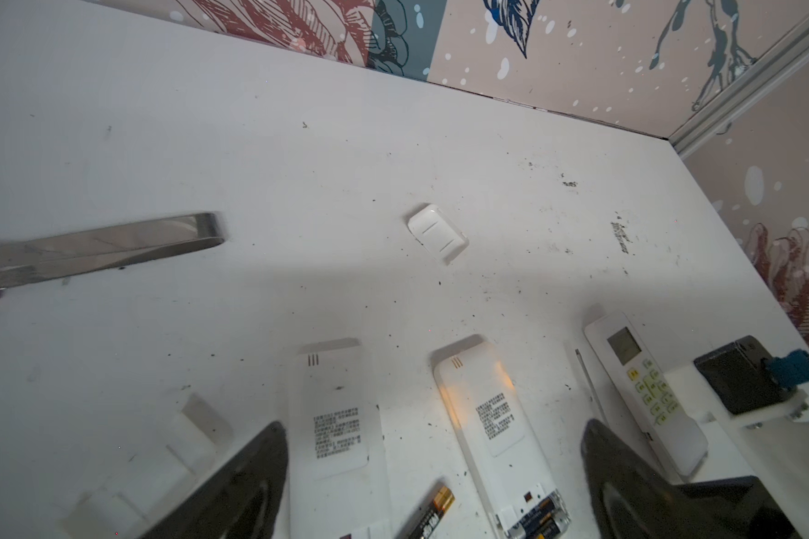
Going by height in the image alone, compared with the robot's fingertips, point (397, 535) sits lower.
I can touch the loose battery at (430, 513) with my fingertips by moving 0 millimeters to the right, 126 millimeters down and 42 millimeters forward.
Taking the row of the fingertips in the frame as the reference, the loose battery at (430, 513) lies below it.
